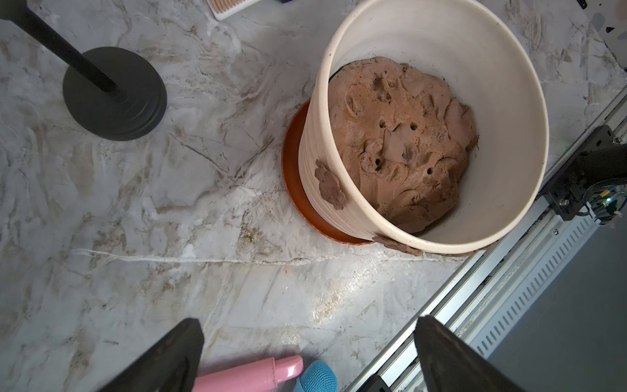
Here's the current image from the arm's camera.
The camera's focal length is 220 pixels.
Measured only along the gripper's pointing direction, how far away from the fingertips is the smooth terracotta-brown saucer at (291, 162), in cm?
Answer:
23.3 cm
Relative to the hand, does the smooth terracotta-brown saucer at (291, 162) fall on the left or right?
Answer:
Left
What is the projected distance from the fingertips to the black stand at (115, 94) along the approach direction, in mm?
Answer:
243 mm
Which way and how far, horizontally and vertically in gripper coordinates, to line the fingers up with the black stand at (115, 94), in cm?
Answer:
Left: 24.4 cm and up: 7.8 cm
